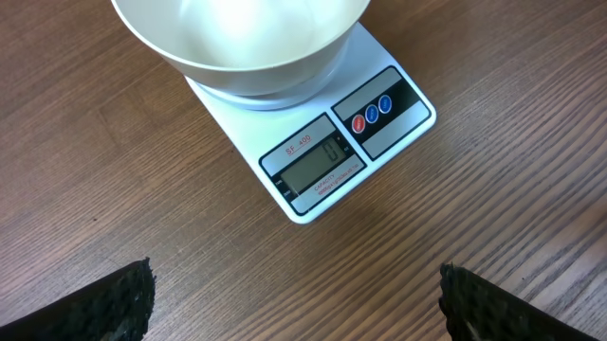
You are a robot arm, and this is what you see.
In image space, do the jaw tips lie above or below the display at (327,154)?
In the frame, the jaw tips are below the display at (327,154).
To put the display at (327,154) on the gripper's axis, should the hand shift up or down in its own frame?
Shift down.
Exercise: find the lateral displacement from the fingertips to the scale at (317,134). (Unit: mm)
Best guess: 11 millimeters right.
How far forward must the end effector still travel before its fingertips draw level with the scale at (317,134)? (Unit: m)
About 0.16 meters.
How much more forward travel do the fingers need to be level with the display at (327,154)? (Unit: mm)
Approx. 155 millimeters.
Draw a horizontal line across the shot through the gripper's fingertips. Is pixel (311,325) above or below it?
Pixel (311,325) appears below the gripper's fingertips in the shot.
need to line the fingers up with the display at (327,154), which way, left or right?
Easy: right.
